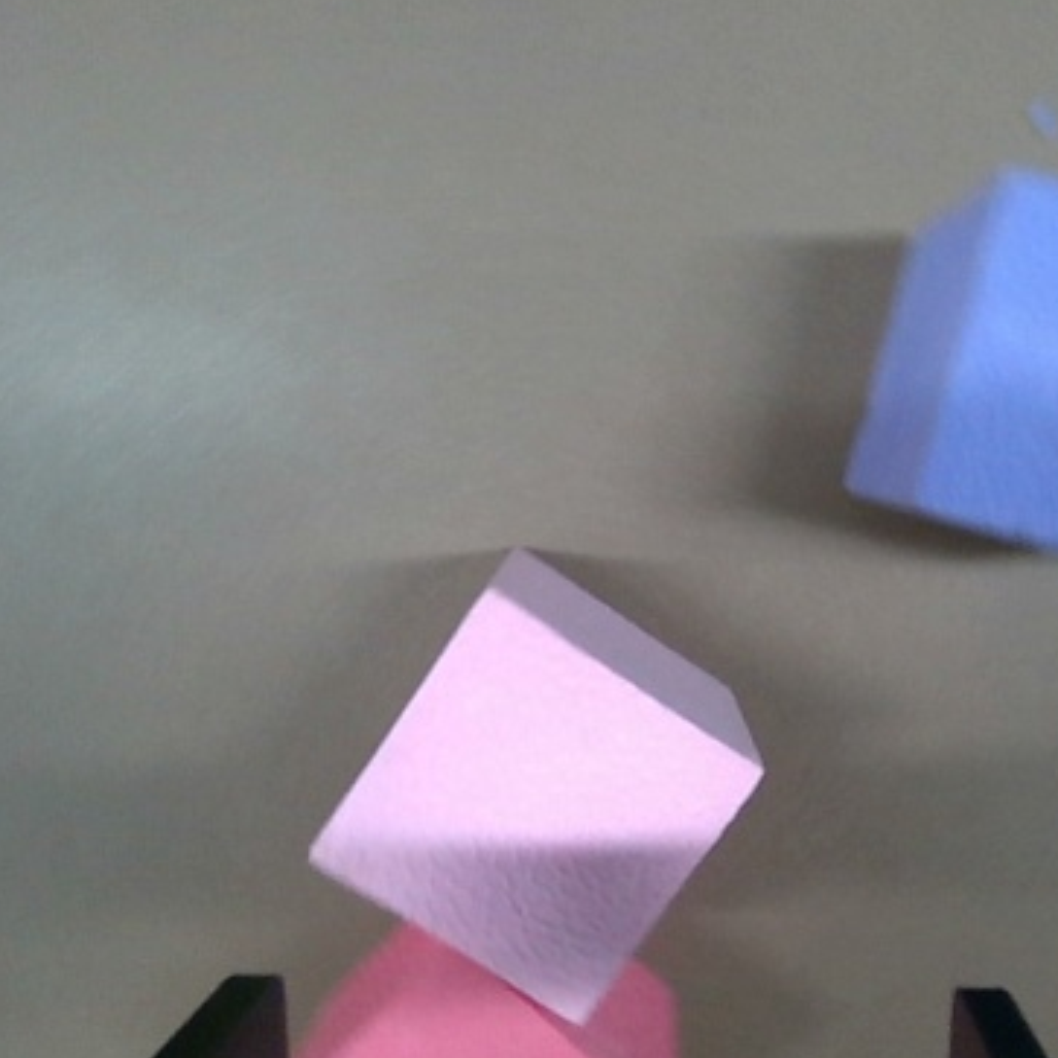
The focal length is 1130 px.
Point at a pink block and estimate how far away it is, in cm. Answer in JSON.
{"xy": [561, 767], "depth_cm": 20.2}
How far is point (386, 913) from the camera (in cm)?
26.8
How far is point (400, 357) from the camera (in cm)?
24.7
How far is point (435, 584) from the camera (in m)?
0.256
